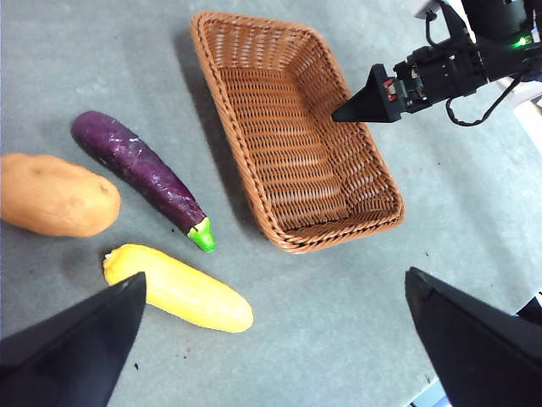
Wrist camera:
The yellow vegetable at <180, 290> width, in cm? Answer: ~4.1 cm
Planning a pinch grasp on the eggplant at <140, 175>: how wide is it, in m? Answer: ~0.036 m
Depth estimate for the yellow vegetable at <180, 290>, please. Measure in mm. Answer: ~309 mm
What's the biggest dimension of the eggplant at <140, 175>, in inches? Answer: ~6.1 in
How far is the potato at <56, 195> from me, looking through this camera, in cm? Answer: ~28.5 cm
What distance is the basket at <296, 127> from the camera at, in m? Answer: ~0.512 m
